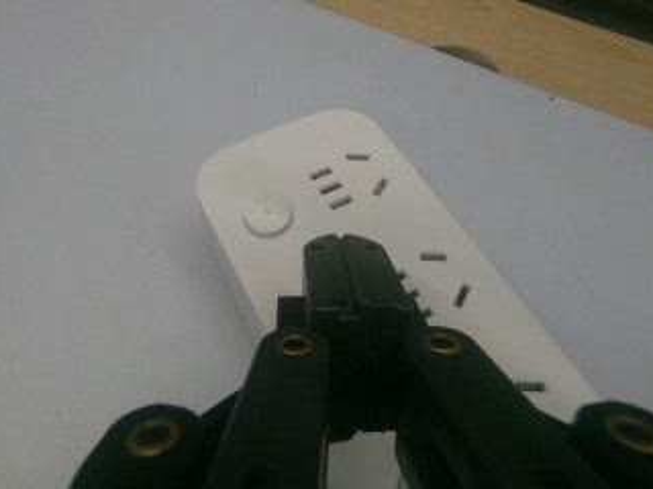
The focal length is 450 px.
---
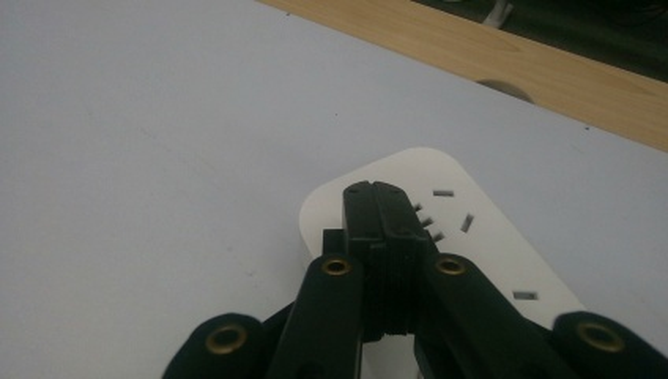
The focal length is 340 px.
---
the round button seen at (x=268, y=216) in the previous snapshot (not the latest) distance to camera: 0.131 meters
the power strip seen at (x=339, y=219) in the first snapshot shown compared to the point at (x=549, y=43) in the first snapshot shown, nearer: the power strip seen at (x=339, y=219) in the first snapshot shown
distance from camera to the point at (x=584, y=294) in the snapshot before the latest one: 0.166 meters
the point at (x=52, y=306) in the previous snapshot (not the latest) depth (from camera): 0.145 meters
